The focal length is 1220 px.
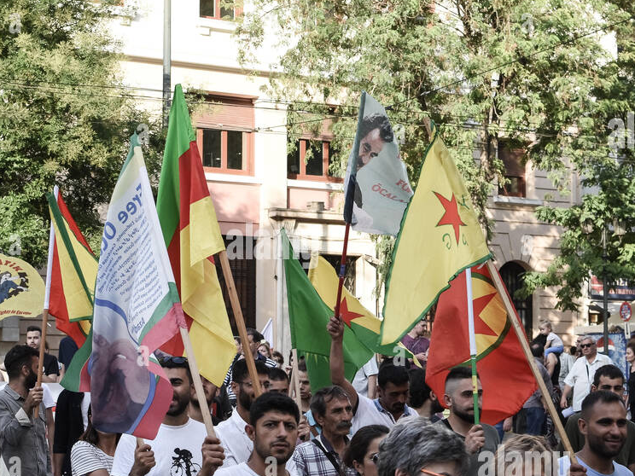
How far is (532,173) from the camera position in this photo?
3236 centimetres

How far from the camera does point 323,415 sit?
6.75m

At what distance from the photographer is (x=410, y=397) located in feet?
29.2

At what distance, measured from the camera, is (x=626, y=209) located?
27920 millimetres

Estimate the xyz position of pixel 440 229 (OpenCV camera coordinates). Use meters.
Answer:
(0.73, -0.05, 7.26)

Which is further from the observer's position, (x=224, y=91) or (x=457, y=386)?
(x=224, y=91)

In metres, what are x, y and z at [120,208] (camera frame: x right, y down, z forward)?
(-0.99, -0.15, 6.13)

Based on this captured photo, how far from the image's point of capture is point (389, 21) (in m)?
23.6

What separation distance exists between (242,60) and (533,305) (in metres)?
10.4

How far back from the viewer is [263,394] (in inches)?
212

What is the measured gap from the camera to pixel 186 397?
20.9 ft

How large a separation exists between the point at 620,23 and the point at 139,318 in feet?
69.2

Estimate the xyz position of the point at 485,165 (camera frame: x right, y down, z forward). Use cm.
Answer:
(352, -151, 2577)

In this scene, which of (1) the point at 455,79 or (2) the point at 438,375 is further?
(1) the point at 455,79

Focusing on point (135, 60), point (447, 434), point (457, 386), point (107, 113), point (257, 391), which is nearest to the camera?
point (447, 434)

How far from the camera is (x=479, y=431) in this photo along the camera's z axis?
644 cm

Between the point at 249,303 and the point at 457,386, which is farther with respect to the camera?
the point at 249,303

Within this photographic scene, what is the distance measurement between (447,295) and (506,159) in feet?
83.6

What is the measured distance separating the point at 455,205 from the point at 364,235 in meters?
21.9

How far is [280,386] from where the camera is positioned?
8.21 m

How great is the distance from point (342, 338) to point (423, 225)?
1.53 m

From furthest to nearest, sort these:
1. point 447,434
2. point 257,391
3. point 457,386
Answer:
point 457,386 > point 257,391 > point 447,434

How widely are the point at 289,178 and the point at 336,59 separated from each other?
5.26m
